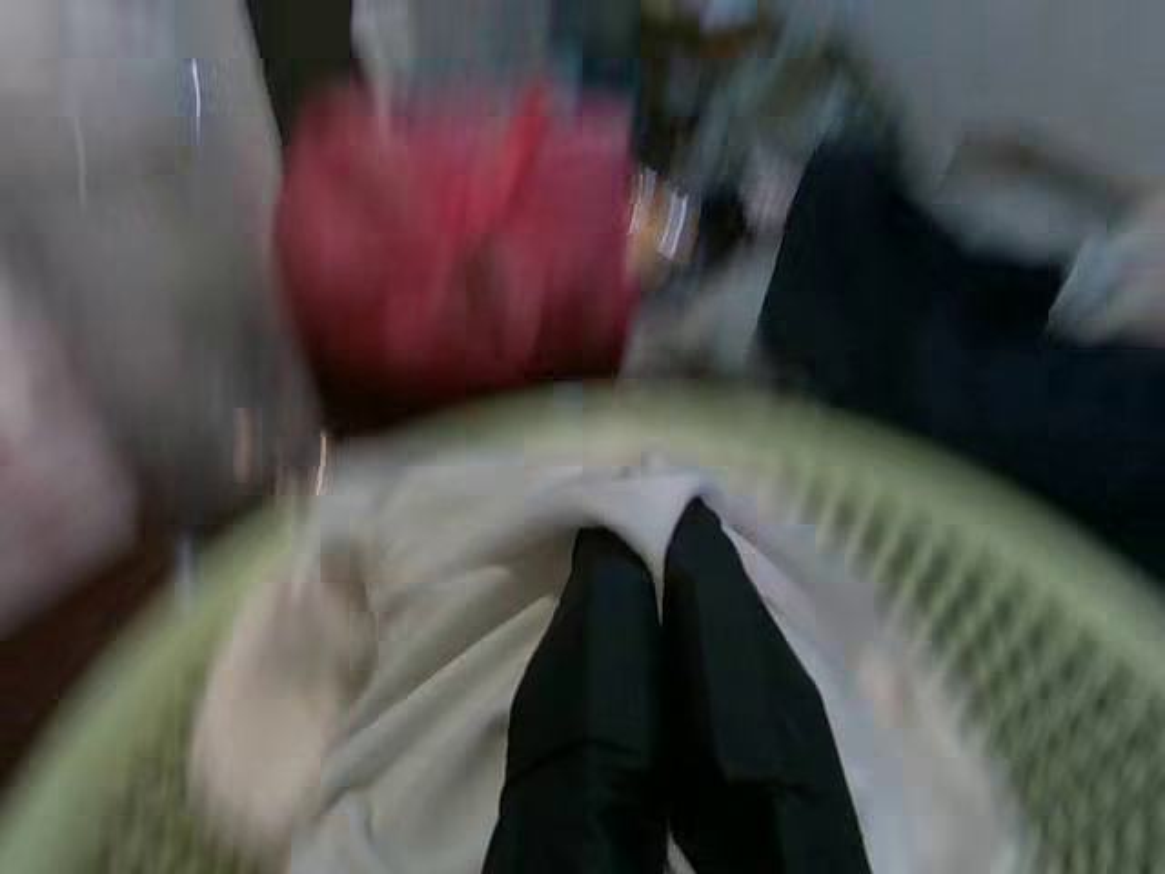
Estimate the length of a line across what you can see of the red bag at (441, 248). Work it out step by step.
Actual span ≈ 15.1 cm
Edges: (277, 244), (624, 254)
Span in the image = √((624 - 277)² + (254 - 244)²) = 347 px
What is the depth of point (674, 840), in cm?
6.8
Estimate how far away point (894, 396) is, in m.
0.24
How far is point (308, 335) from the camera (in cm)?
31.3
